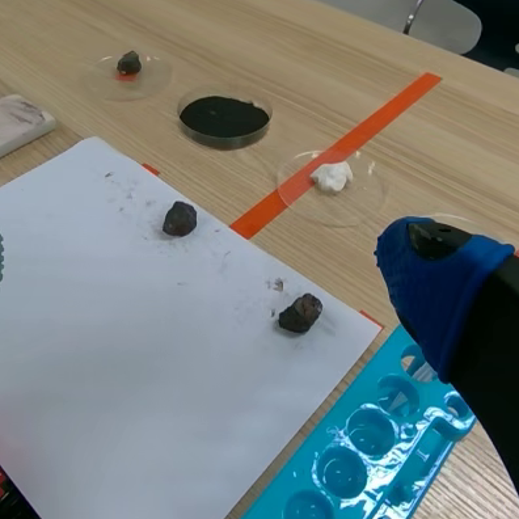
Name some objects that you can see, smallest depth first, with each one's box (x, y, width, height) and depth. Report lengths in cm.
dark rock: [278, 294, 44, 40], 32.2 cm
dark rock: [163, 201, 34, 36], 37.8 cm
orange tape strip: [231, 73, 211, 166], 40.1 cm
white chunk: [311, 161, 42, 33], 42.1 cm
petri dish: [277, 151, 108, 76], 42.5 cm
petri dish: [177, 84, 96, 65], 49.0 cm
black powder: [180, 96, 90, 43], 49.0 cm
petri dish: [85, 46, 88, 55], 53.0 cm
dark rock: [117, 51, 26, 25], 53.2 cm

